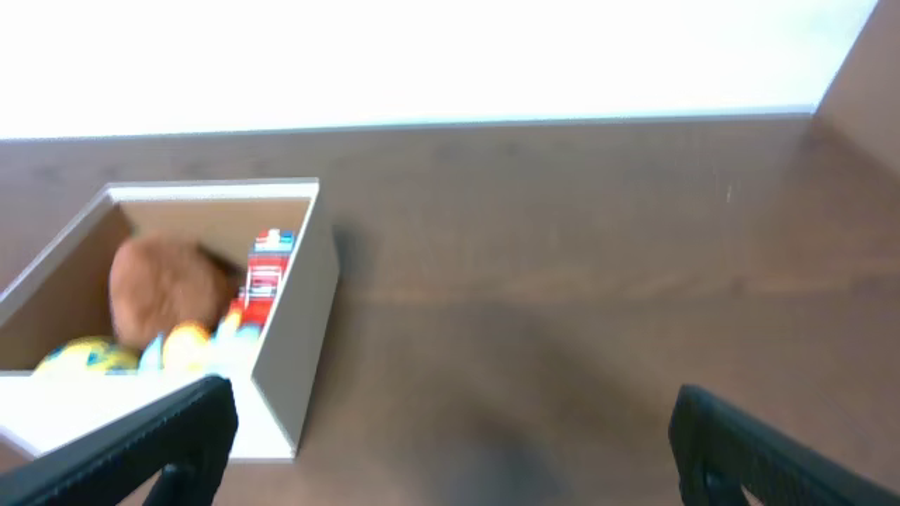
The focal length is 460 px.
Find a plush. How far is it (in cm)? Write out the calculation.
Pixel: (170, 283)
Edge pixels: (150, 234), (179, 324)
Span in pixels = sqrt((179 - 150)^2 + (324 - 234)^2) = 95 px
Actual span: about 7.4 cm
Distance = focal length * actual span / span in pixels = 460 * 7.4 / 95 = 35.8 cm
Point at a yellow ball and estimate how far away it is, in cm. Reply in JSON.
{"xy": [89, 356], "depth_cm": 29.7}
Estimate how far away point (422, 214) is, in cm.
50.8
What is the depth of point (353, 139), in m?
0.63
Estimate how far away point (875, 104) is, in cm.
57.4
